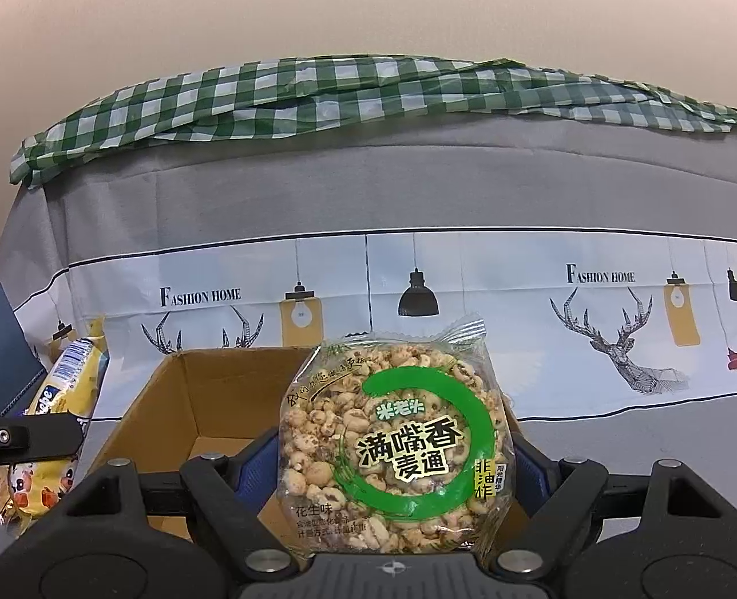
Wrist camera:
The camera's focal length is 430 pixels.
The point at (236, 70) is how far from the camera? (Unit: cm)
approx. 61.0 cm
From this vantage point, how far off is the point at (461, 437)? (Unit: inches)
approx. 4.6 in
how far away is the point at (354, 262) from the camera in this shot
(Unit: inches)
approx. 24.3 in
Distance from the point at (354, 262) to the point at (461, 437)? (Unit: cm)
approx. 51.3 cm
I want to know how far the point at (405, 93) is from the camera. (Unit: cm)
approx. 58.9 cm
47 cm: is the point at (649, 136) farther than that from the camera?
yep
